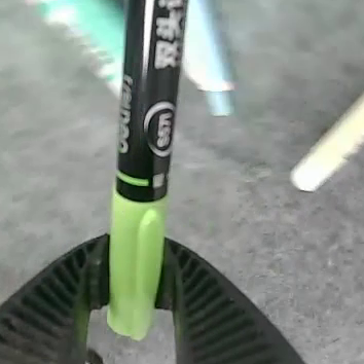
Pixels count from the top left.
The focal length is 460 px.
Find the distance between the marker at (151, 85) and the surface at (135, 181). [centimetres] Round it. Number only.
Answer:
2
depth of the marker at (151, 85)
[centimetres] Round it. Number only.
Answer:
10
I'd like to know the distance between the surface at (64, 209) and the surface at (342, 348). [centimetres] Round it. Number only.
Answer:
16
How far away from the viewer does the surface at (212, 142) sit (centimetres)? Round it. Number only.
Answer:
20
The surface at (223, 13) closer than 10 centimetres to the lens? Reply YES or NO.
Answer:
NO
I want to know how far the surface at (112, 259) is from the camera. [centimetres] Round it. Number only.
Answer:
12
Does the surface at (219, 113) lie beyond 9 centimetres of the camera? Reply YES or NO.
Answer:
YES
